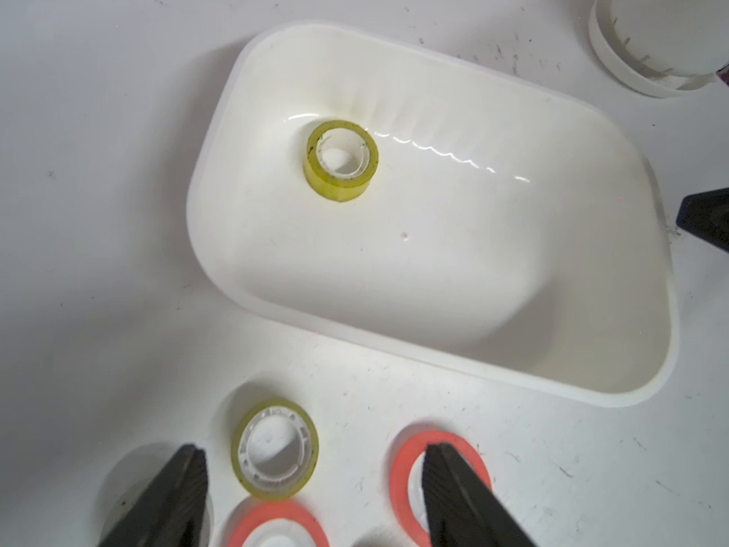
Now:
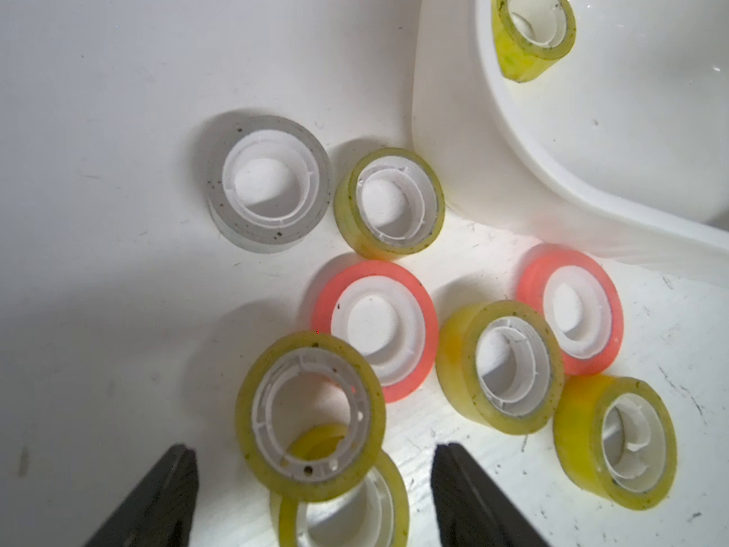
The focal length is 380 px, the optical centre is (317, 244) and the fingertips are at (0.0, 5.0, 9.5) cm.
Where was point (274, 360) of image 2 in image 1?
out of view
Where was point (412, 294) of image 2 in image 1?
[308, 532]
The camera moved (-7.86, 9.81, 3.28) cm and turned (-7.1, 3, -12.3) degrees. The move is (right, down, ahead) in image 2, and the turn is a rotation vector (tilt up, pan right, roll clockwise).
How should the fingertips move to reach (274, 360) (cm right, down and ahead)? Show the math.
Same point in image 1: out of view, so can't triangulate
Estimated depth ≈ 12.7 cm
Right of the camera ≈ -1.4 cm
Down from the camera ≈ 3.7 cm
From the fingertips = (right, down, depth) - fingertips = (-1.4, 3.7, 12.7) - (0.0, 5.0, 9.5) = (-1.4, -1.3, 3.2) cm
Between the fingers? no
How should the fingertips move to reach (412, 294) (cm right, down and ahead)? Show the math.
Same point in image 1: (308, 532)
Lens distortion: small
Without the rotation = (308, 532) rotated by (7.1, -3, 12.3) degrees = (238, 456)
Parallax in x = 238 - 412 = -174 px
Pixels from centre = 238 - 317 = -79 px
Depth = (focal length × move right - pixels from centre × move ahead) / parallax = (380 × (-7.86) - (-79) × 3.28) / (-174) = (-2986.8 - (-259.12)) / (-174) = -2727.68 / (-174) = 15.7 cm
Right of the camera ≈ 4.0 cm
Down from the camera ≈ 1.9 cm
From the fingertips = (right, down, depth) - fingertips = (4.0, 1.9, 15.7) - (0.0, 5.0, 9.5) = (4.0, -3.1, 6.2) cm
Between the fingers? no
